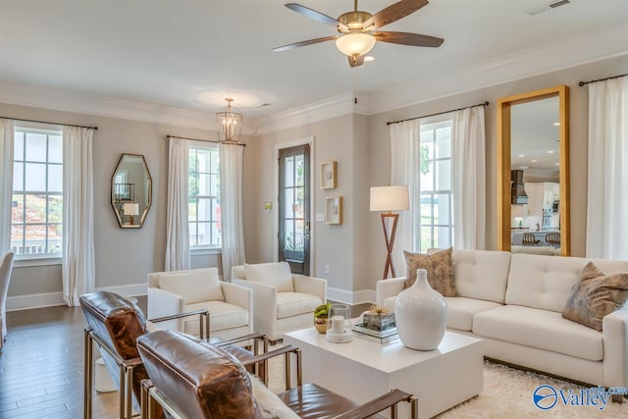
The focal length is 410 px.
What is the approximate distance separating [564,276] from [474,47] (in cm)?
244

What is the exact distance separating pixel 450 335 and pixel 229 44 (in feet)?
11.2

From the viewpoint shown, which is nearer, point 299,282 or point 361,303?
point 299,282

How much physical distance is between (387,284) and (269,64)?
2822mm

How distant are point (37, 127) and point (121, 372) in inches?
202

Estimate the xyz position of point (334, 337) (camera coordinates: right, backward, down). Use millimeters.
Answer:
(135, -2730, 856)

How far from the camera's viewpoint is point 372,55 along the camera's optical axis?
4.48 meters

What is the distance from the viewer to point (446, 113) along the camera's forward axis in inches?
202

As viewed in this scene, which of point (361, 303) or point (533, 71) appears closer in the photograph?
point (533, 71)

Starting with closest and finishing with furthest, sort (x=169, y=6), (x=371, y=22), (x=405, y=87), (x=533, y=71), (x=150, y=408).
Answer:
(x=150, y=408) → (x=371, y=22) → (x=169, y=6) → (x=533, y=71) → (x=405, y=87)

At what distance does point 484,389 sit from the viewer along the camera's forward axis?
2.93 meters

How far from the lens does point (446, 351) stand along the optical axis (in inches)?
101

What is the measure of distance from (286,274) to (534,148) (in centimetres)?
309

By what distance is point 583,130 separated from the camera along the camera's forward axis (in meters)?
4.04

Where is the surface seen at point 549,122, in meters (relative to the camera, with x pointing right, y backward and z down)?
(2.52, -4.35, -0.93)

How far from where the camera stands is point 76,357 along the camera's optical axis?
11.9 ft

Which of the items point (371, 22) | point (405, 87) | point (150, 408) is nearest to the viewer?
point (150, 408)

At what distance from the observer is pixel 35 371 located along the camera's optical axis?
10.9ft

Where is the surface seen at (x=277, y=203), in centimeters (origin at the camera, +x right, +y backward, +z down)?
(-66, -726, -11)

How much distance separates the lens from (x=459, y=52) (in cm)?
439

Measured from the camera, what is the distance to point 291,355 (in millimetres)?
3059

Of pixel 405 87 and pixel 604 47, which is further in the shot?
pixel 405 87

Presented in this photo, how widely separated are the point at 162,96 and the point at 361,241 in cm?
365
